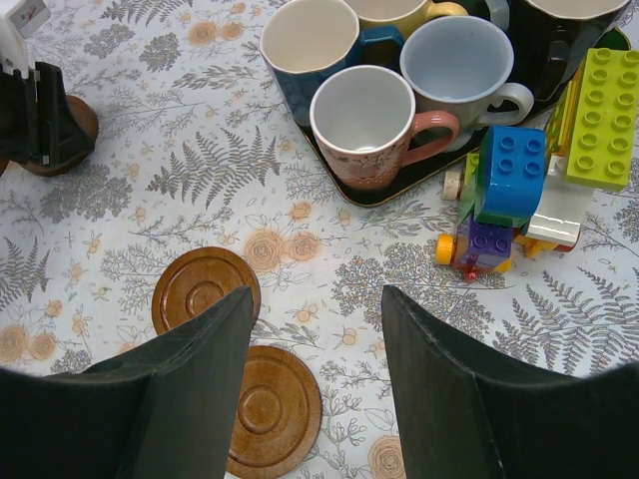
- the coaster at [205, 273] horizontal side vs hand: left
- the pink cup from gripper fingertips: 23.3 cm
- distance from fingertips to the dark tray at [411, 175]: 24.7 cm
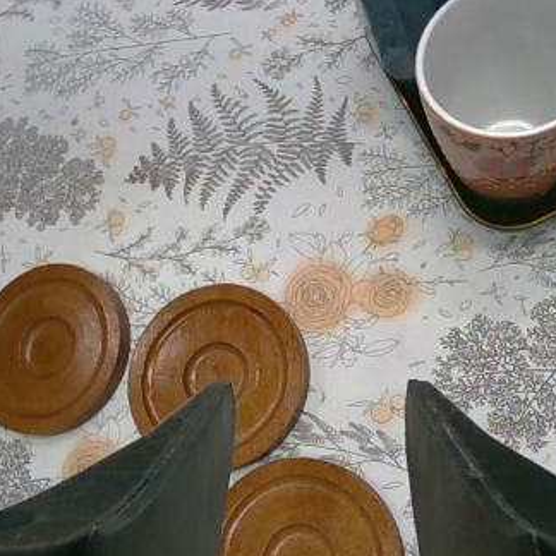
- the thick-edged coaster at [218, 333] horizontal side vs hand: left
- the reddish-brown coaster at [52, 342] from gripper fingertips: 32.5 cm
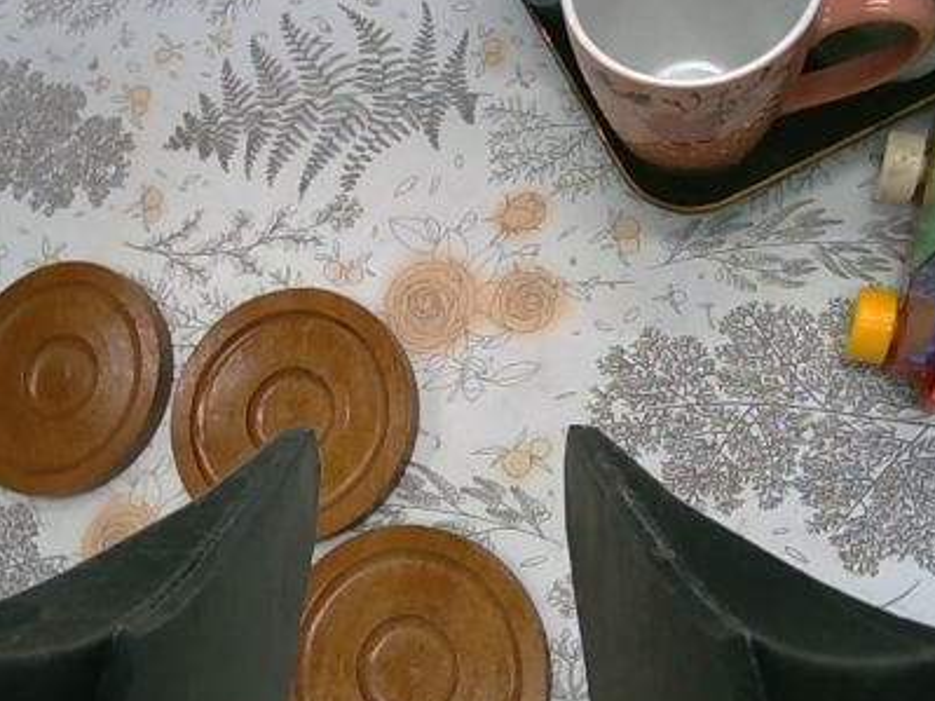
- the dark tray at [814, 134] horizontal side vs hand: right
- the reddish-brown coaster at [425, 667] from gripper fingertips: 22.9 cm
